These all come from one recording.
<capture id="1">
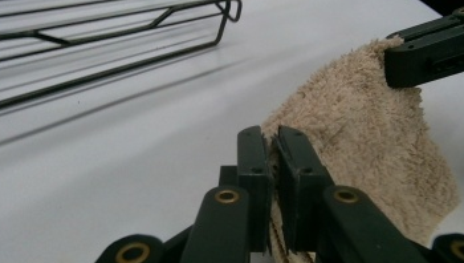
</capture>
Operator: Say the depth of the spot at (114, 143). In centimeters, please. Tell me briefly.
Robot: Somewhere near 17.6 cm.
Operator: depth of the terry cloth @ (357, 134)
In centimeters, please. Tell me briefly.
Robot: I'd estimate 14.1 cm.
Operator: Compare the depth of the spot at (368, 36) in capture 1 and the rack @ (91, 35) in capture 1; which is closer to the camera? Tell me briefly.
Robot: The rack @ (91, 35) in capture 1 is nearer.
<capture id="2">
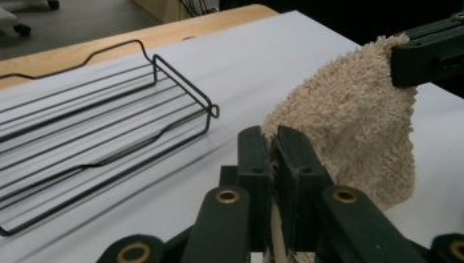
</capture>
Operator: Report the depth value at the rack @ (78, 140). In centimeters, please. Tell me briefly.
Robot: The rack @ (78, 140) sits about 29.7 cm away.
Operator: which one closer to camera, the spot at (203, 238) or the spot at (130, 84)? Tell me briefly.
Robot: The spot at (203, 238) is in front.
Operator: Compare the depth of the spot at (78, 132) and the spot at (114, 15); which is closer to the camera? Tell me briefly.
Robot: The spot at (78, 132), by the look of it.
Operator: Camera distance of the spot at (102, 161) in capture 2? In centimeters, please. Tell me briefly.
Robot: Close to 28.1 cm.
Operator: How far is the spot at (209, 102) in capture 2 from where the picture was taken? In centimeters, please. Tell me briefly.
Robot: Its depth is about 30.0 cm.
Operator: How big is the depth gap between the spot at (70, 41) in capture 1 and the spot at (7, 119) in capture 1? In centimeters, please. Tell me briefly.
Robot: 4.3 cm farther.
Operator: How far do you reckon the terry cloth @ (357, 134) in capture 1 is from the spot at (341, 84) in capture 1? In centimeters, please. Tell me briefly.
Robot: It's about 2.6 cm.
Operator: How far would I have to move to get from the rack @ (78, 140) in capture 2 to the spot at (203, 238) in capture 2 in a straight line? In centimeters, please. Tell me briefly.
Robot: Somewhere around 28.4 cm.
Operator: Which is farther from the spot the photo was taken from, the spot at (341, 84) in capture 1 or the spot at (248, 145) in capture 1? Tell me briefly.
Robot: The spot at (341, 84) in capture 1 is further away.
